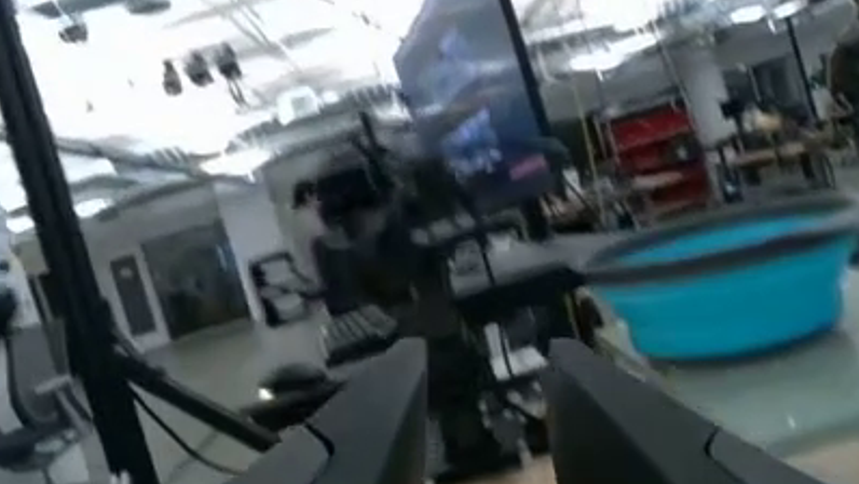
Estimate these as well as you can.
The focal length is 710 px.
Operator: Exercise: find the lateral displacement from the fingertips to the blue bowl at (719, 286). Tell me briefly.
Robot: Maybe 16.7 centimetres right.
Operator: How far does the hand have to reach forward to get level with the blue bowl? Tell me briefly.
Robot: Close to 29.5 centimetres.
